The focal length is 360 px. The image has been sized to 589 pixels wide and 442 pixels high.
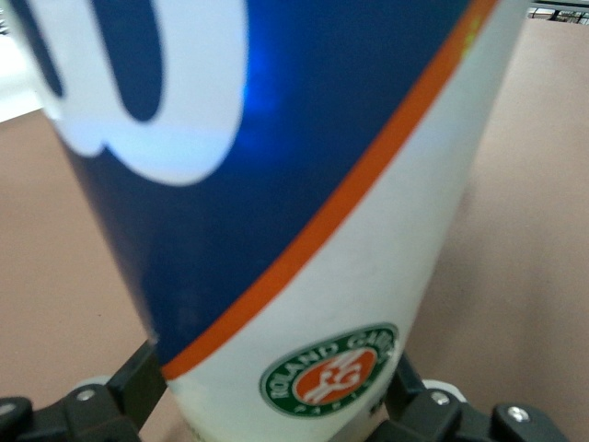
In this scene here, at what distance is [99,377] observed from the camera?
0.179 metres

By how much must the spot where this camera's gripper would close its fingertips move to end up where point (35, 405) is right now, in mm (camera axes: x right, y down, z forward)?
(-118, 26, 9)

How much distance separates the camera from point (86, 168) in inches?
2.97

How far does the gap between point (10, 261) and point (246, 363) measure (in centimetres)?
24.2

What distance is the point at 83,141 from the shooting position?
7.1 cm

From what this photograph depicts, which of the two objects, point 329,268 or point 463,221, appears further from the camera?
point 463,221

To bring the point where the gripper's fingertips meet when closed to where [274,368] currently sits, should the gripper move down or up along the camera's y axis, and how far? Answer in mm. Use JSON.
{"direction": "up", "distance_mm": 27}

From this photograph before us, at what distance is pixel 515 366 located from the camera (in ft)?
0.639

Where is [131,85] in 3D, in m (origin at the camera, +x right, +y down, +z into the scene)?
(-0.029, -0.024, 0.062)

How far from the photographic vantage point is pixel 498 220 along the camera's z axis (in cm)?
29.0

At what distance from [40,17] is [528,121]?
50.4 centimetres

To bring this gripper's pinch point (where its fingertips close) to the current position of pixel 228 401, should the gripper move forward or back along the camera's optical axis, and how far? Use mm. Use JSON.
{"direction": "back", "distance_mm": 67}

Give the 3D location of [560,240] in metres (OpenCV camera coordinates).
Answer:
(0.204, 0.012, 0.273)

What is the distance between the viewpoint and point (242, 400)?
0.096 metres

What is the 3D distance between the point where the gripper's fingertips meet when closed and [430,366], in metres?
0.090

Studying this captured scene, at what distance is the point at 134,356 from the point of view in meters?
0.129

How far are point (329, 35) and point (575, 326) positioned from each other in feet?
0.809

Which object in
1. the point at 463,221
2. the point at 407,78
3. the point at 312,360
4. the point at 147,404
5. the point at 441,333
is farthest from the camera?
the point at 463,221

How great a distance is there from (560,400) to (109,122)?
0.764 ft

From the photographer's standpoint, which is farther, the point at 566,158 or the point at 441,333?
the point at 566,158

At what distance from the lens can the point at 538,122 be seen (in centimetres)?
43.1

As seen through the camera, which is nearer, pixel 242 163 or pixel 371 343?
pixel 242 163

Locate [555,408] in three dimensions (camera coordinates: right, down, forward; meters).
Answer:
(0.130, 0.092, 0.178)

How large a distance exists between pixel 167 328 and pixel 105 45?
2.55 inches

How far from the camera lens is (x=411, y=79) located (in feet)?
0.199

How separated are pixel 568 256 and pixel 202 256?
0.288 metres

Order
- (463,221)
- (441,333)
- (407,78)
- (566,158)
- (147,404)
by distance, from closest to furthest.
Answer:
(407,78)
(147,404)
(441,333)
(463,221)
(566,158)
